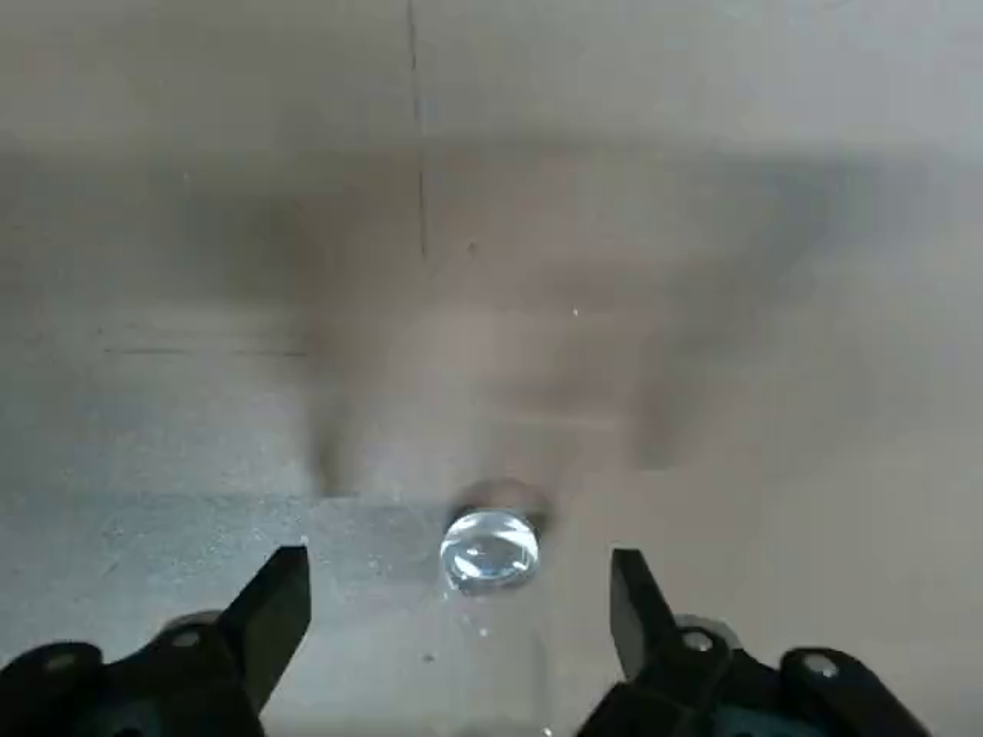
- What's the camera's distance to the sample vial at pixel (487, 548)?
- Estimated at 16.8 cm.
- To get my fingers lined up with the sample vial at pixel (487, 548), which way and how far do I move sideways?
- Roughly 0.6 cm to the right for the sample vial at pixel (487, 548).
